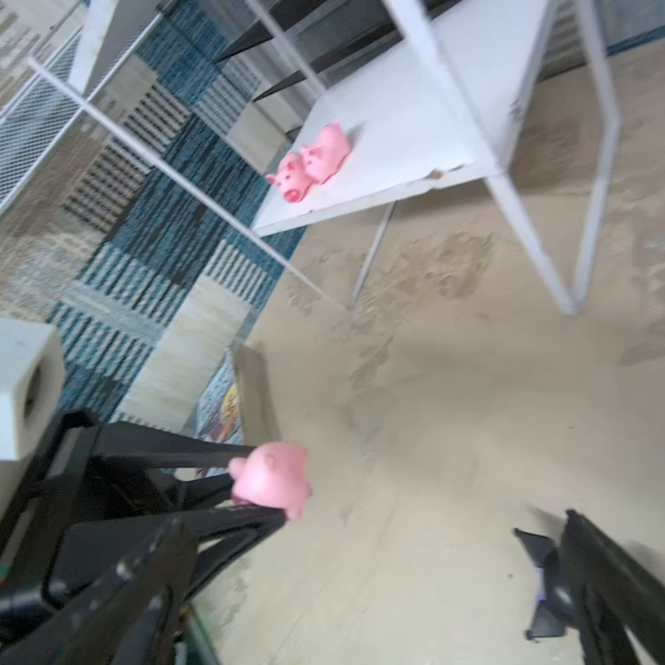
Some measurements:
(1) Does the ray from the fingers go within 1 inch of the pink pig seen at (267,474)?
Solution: No.
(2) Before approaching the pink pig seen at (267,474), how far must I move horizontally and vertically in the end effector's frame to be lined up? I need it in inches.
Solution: 1.8 left, 1.5 down
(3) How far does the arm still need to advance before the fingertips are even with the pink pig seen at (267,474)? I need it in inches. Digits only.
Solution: 2.2
